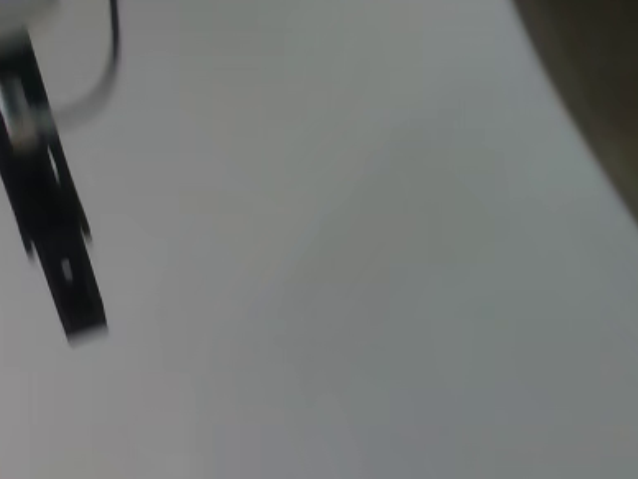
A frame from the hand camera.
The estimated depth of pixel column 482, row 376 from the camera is 18.9 inches.
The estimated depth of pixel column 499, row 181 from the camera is 20.2 inches.
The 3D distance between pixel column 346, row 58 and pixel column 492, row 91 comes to 3.1 inches.
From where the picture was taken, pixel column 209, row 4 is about 21.2 inches away.
